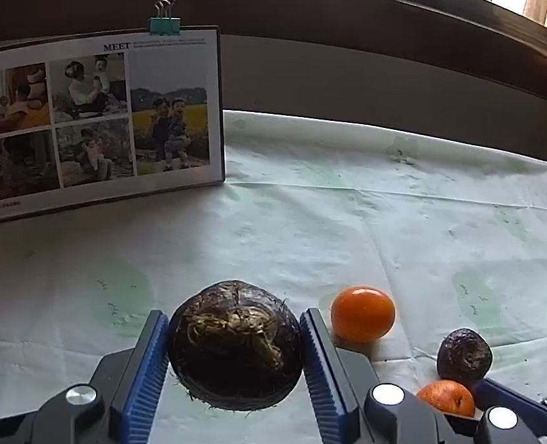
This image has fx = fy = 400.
more distant: the spot at 330,253 or the spot at 501,103: spot at 501,103
lens-to-spot at 243,303 distance (m): 0.112
the spot at 317,293-to-spot at 475,272 depth gap (m): 0.043
the spot at 332,214 depth (m): 0.351
the spot at 494,85 depth estimate (m): 0.750
true distance the spot at 330,253 to the spot at 501,103 (m): 0.737
Euclidean the spot at 494,85–the spot at 475,272 (m): 0.639
